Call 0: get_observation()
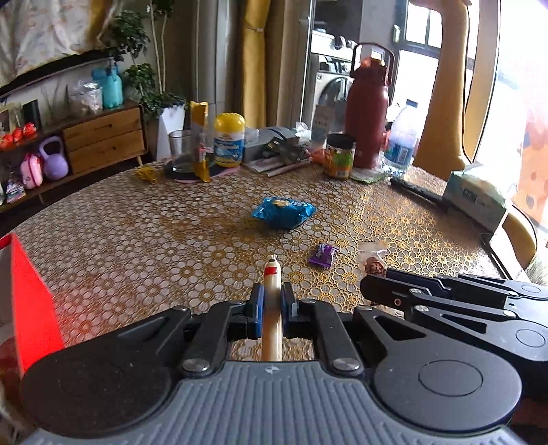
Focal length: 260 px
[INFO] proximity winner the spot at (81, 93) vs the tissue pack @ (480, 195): the tissue pack @ (480, 195)
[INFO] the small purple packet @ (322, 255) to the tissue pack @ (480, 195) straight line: 15.2 inches
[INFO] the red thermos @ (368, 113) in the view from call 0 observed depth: 19.6 inches
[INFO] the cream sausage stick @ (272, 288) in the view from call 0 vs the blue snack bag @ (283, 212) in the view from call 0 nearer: the cream sausage stick
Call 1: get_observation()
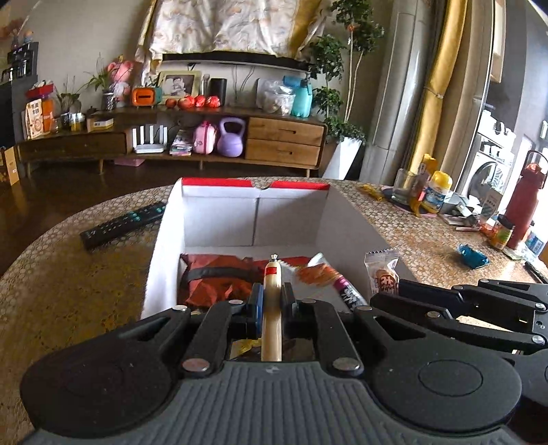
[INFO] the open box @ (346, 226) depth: 12.3 inches
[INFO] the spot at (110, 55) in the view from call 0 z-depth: 40.2 inches
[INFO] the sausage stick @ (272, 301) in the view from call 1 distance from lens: 4.9 inches
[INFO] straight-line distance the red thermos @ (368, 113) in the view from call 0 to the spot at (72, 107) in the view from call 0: 61.7 inches
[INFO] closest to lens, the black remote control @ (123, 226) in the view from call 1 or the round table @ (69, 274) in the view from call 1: the round table
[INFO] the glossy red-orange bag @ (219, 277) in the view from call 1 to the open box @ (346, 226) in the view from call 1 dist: 6.5 inches
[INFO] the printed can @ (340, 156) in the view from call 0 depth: 18.8 inches
